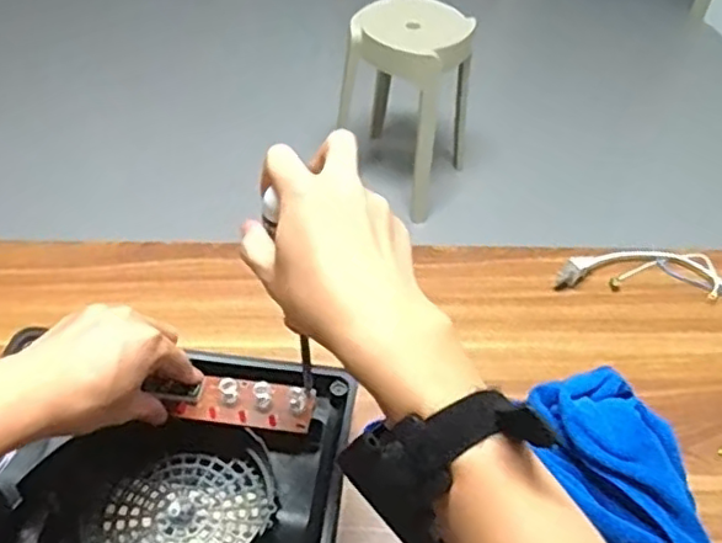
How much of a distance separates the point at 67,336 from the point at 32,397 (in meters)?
0.052

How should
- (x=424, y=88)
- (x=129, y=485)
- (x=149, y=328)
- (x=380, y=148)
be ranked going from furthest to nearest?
1. (x=380, y=148)
2. (x=424, y=88)
3. (x=129, y=485)
4. (x=149, y=328)

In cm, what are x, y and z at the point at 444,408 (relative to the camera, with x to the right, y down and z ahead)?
(3.6, 5.9, 30.7)

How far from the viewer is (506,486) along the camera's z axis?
0.293 m

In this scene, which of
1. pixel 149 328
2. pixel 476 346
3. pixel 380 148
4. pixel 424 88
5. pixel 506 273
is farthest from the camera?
pixel 380 148

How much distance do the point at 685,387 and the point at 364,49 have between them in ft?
3.995

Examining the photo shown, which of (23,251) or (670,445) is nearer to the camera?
(670,445)

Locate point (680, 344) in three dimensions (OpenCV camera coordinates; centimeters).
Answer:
(29.1, 6.6, 65.9)

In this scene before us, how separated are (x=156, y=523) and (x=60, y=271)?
294 millimetres

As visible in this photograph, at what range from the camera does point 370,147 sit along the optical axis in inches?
80.38

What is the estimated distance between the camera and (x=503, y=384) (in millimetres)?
606

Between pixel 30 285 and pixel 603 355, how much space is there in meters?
0.532

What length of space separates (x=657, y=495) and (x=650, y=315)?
0.824 ft

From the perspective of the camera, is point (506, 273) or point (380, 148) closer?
point (506, 273)

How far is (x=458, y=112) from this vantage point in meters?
1.844

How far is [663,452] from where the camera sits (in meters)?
0.481

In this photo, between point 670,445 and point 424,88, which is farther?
point 424,88

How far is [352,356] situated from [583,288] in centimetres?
43.1

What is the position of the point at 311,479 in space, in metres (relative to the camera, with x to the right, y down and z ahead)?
(-0.035, 0.149, 0.510)

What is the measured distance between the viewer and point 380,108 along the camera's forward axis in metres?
1.968

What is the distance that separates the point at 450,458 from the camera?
0.300 m

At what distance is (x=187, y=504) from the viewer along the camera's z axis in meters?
0.505

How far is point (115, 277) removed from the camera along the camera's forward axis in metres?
0.684
